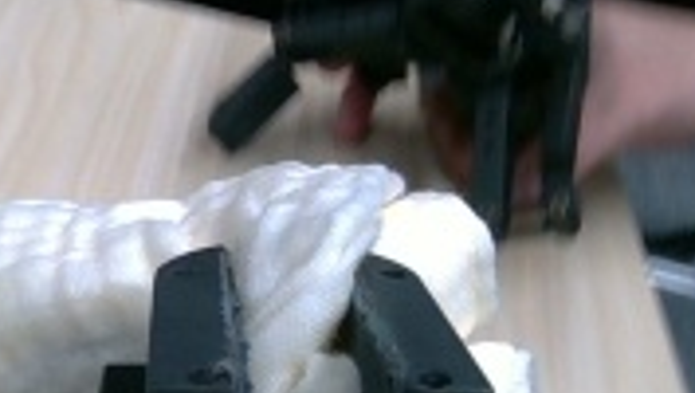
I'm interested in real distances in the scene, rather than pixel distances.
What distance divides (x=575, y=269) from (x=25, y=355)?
0.265m

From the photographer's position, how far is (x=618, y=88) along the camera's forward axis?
33.6 cm

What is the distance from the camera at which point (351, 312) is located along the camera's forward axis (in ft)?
0.345

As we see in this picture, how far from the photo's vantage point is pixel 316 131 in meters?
0.373

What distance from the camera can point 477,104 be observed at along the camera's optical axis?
306mm

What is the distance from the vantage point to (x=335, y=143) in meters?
0.371

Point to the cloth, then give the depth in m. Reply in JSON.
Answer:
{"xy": [296, 320], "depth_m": 0.100}

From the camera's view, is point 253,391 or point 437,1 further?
point 437,1

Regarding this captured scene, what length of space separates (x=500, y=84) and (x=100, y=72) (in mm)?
169

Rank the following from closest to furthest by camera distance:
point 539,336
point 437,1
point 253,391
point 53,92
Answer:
point 253,391, point 437,1, point 539,336, point 53,92

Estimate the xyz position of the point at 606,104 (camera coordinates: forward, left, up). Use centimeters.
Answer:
(33.3, -9.2, 3.3)

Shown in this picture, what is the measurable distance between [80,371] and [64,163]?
0.202 meters

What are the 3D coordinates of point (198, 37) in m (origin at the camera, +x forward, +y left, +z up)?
(0.404, 0.071, 0.075)

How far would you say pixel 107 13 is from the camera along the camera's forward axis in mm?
399

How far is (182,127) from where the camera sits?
34.9 cm

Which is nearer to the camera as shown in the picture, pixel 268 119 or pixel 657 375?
pixel 657 375

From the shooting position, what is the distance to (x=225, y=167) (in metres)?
0.338
